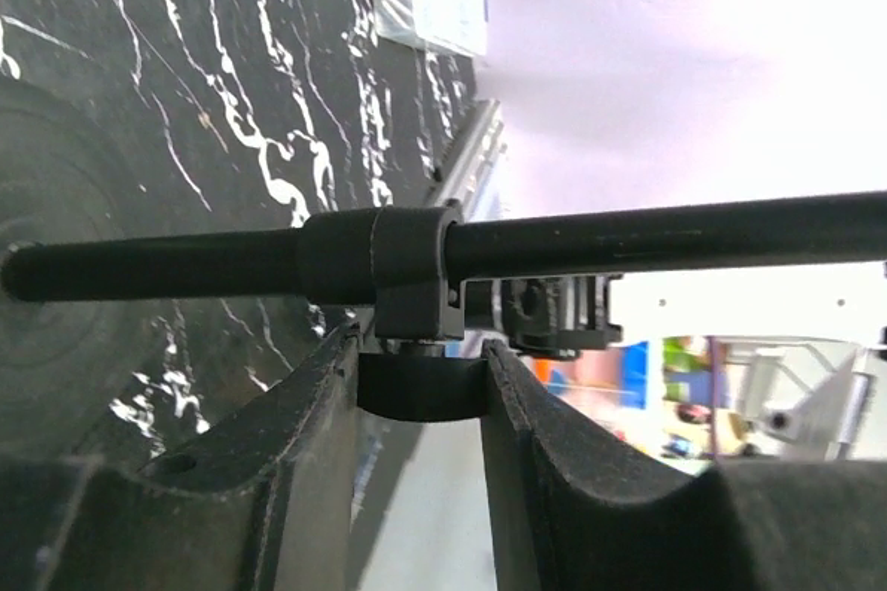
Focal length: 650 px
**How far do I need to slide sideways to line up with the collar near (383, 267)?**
0.7 centimeters left

